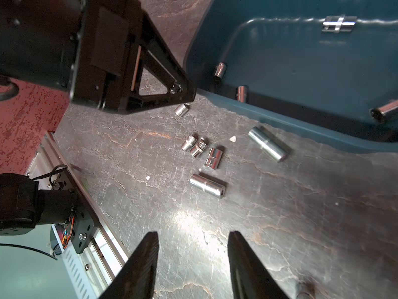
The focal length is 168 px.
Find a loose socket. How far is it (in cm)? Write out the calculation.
Pixel: (208, 186)
Opposite edges: (190, 178), (224, 193)
Size in the image = sqrt((224 - 190)**2 + (193 - 178)**2) = 37 px
Actual size ~ 5.0 cm
Depth = focal length * actual size / size in the image = 168 * 5.0 / 37 = 22.7 cm
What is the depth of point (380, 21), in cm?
17.9
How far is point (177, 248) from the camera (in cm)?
23.8
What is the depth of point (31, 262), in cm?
41.3
